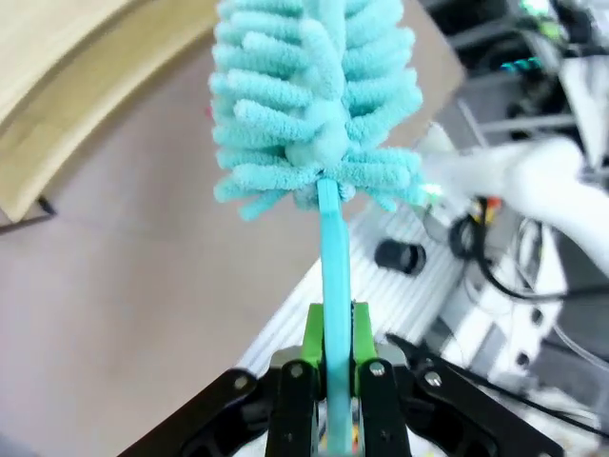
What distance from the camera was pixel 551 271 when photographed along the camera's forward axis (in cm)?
108.2

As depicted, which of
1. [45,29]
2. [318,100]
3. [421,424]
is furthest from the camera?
[45,29]

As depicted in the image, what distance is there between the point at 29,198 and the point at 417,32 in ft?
2.489

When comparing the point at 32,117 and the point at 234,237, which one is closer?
the point at 32,117

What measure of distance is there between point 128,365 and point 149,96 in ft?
1.359

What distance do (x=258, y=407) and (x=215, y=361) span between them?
1.594 feet

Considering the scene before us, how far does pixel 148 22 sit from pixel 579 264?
10.285 ft

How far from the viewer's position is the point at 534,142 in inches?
23.12

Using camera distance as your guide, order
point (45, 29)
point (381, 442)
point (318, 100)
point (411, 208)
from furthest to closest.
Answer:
1. point (411, 208)
2. point (45, 29)
3. point (318, 100)
4. point (381, 442)

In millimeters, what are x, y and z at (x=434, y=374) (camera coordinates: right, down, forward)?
(41, 45, 99)

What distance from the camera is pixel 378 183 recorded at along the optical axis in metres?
0.123

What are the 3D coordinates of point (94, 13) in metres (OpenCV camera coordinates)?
(-0.222, -0.232, 0.261)

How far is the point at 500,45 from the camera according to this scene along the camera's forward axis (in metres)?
1.800

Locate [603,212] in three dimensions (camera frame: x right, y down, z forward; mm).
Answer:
(528, -37, 446)

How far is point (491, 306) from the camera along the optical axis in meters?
0.912

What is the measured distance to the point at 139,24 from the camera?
0.286 metres

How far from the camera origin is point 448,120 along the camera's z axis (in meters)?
1.869

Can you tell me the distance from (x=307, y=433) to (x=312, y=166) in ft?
0.290

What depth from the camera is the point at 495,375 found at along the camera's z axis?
0.978 m

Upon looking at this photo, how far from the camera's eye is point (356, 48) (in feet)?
0.400

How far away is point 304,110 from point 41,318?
1.705 feet

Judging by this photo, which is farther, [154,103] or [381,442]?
[154,103]

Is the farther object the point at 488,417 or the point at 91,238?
the point at 91,238
